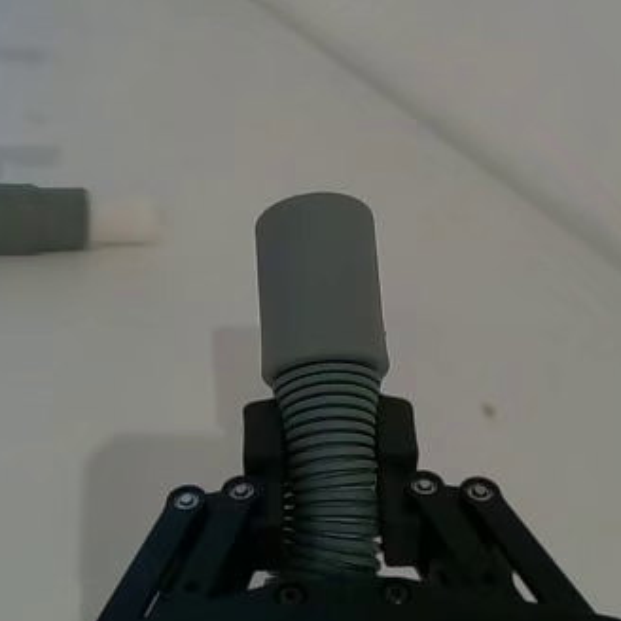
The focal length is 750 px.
From where the picture was taken, the wide smooth collar at x=319, y=284 is about one hundred sixty-eight millimetres away.
The real width of the wide smooth collar at x=319, y=284 is roughly twenty-eight millimetres.
